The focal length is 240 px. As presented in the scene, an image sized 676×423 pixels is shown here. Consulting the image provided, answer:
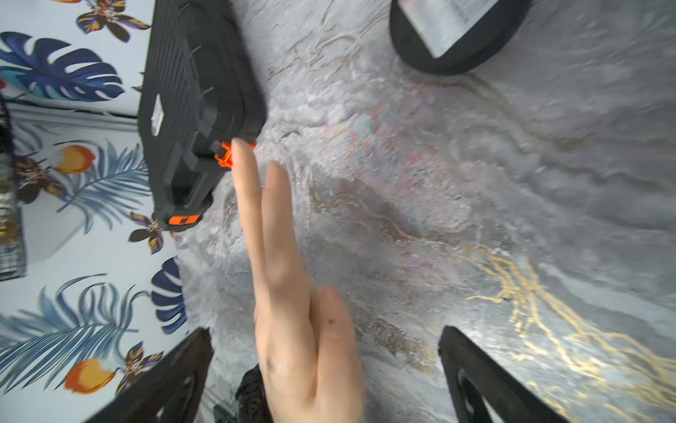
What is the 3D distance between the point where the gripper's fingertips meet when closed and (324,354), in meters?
0.05

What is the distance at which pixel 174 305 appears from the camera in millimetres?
720

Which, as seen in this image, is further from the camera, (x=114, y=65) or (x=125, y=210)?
(x=125, y=210)

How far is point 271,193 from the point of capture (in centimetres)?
13.0

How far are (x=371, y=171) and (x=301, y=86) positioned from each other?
0.13 m

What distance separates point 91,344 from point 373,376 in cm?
72.9

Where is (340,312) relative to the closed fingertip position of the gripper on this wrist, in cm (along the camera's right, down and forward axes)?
(0.8, 1.1, 5.2)

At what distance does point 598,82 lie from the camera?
121 mm

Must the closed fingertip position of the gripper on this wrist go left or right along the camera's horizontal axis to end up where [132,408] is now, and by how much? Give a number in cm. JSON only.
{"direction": "left", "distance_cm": 5.0}

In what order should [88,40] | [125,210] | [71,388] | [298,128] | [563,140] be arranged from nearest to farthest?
[563,140] → [298,128] → [88,40] → [71,388] → [125,210]

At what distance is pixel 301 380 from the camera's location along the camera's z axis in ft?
0.43

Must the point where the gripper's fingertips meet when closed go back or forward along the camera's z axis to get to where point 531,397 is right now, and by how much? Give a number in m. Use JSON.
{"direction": "back", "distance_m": 0.034}

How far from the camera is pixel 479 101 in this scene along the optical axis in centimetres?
15.6

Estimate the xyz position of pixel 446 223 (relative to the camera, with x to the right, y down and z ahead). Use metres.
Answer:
(0.088, 0.011, 0.175)

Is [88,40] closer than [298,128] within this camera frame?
No

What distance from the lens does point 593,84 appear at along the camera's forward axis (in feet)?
0.40

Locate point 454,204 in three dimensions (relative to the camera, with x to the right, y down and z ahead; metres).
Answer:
(0.092, -0.002, 0.171)

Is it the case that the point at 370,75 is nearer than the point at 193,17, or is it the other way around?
the point at 370,75

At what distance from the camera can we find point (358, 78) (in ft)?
0.71

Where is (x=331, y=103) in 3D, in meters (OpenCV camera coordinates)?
(0.004, -0.098, 0.240)

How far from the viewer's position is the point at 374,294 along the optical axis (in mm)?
224

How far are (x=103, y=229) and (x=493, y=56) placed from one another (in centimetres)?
87.5

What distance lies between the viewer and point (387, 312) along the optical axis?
8.49 inches

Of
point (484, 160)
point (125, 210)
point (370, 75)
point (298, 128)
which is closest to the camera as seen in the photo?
point (484, 160)

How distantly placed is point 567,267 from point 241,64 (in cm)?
36.5

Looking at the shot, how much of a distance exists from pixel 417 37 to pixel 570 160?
11.5 cm

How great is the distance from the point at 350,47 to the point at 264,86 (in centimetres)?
14.4
